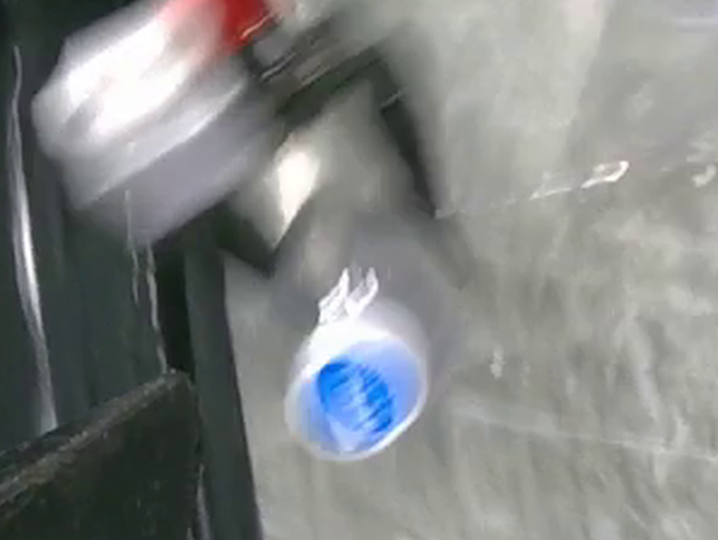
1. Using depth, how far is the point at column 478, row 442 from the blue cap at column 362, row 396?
25.9cm or so.
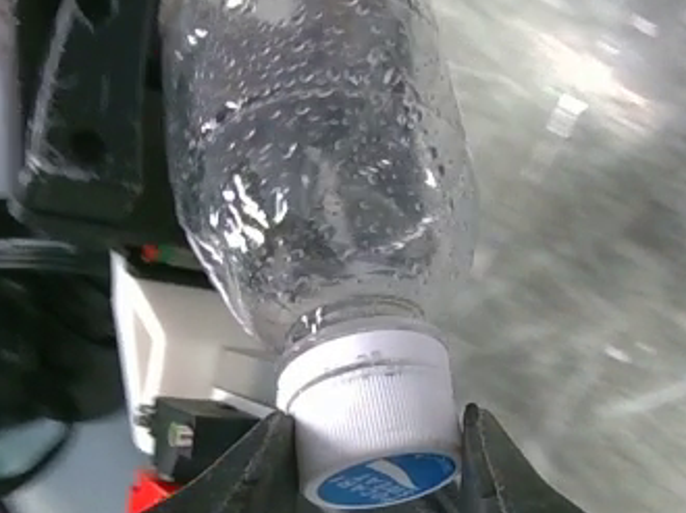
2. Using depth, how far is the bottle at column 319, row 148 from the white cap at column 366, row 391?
4.4cm or so.
